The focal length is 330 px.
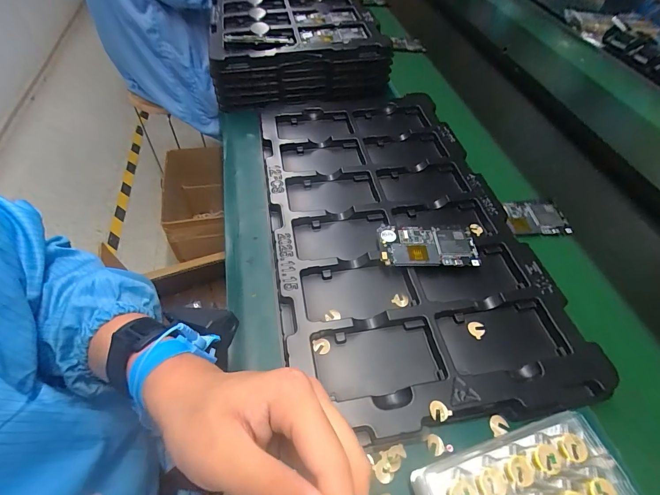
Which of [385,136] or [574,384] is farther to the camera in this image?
[385,136]

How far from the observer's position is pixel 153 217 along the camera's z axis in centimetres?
167.0

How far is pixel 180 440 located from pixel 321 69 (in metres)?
0.611

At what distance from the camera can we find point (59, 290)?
29.6 centimetres

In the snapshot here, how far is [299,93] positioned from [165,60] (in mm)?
574

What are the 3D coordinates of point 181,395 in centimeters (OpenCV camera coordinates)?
(-9.4, 9.4, 21.1)

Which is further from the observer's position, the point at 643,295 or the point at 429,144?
the point at 643,295

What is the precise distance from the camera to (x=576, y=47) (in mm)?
1008

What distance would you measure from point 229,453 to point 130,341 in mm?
134

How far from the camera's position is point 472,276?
412 millimetres

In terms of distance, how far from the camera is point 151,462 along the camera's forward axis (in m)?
0.320

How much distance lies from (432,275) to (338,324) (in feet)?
0.435

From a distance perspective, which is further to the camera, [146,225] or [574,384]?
[146,225]

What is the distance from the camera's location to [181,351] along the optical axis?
0.835ft

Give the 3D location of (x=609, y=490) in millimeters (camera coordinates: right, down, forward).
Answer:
(207, 180, 248)

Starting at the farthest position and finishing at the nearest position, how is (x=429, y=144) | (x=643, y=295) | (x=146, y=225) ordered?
1. (x=146, y=225)
2. (x=643, y=295)
3. (x=429, y=144)

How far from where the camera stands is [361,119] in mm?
629

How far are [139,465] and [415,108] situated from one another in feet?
2.190

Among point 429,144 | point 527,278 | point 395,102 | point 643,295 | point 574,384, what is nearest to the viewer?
point 574,384

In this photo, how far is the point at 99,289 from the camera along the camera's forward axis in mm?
293

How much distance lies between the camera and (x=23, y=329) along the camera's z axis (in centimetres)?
24.3

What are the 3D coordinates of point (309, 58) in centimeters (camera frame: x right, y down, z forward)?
(-3.7, -34.3, 60.6)

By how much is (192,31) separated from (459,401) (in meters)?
1.097
